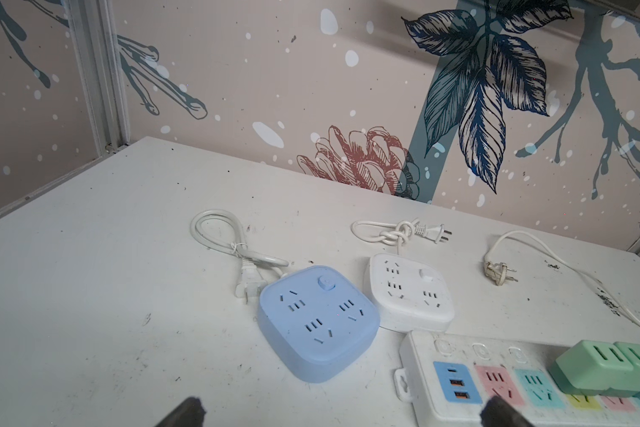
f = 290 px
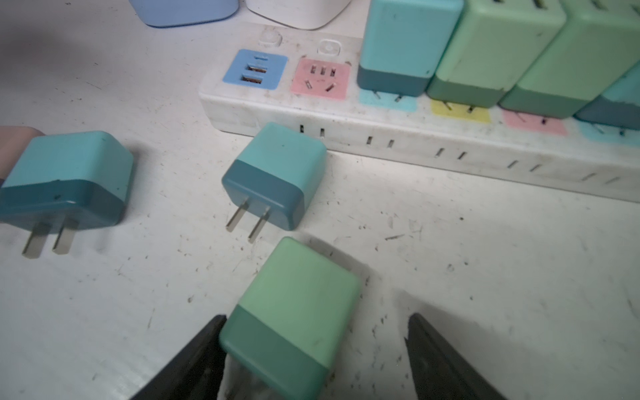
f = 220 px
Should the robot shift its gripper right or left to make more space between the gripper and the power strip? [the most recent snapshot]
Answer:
left
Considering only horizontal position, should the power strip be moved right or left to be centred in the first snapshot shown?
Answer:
left
